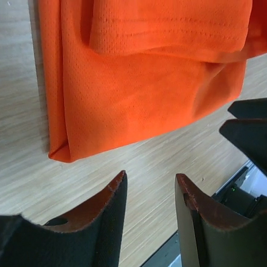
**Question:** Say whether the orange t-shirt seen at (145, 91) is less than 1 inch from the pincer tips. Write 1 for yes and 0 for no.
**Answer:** 0

